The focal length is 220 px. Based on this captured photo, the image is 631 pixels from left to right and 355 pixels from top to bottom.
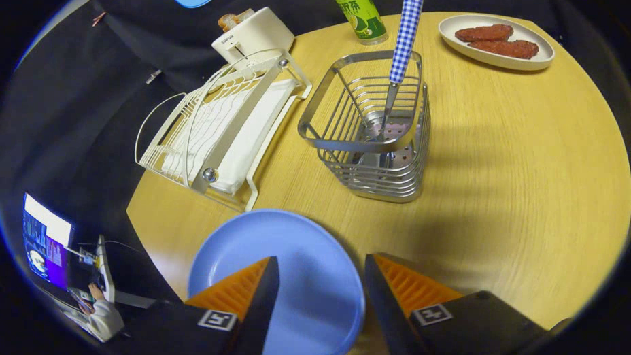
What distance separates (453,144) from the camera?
0.18 m

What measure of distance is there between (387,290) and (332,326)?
0.288 ft

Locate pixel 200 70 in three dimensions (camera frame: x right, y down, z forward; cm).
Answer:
(-57.6, -59.9, 87.1)

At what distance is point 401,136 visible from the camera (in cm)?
12.5

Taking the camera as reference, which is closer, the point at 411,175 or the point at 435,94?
the point at 411,175

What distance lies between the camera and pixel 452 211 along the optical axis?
6.07 inches

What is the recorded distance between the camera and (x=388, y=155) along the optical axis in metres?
0.20

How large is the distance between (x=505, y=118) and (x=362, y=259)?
8.40 inches

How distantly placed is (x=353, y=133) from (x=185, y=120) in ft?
1.92

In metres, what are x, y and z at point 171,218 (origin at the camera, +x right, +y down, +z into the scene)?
(-0.291, 0.097, 0.374)

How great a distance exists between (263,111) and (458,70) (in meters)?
0.32

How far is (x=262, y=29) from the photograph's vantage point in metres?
0.38

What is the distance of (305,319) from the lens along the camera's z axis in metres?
0.16

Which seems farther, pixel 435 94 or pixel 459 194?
pixel 435 94

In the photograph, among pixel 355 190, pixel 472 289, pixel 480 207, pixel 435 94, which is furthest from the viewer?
pixel 435 94

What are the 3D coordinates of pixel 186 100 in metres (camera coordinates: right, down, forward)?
(-0.359, -0.240, 0.507)

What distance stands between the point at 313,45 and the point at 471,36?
37.0 centimetres

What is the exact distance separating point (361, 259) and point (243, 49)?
493mm

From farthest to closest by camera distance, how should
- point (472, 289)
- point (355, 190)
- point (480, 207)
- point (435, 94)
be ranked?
point (435, 94) > point (355, 190) > point (480, 207) > point (472, 289)

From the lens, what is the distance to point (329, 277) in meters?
0.17

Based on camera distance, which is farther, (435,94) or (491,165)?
(435,94)

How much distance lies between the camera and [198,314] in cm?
6.5

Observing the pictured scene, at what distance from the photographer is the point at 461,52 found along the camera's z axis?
21.0cm
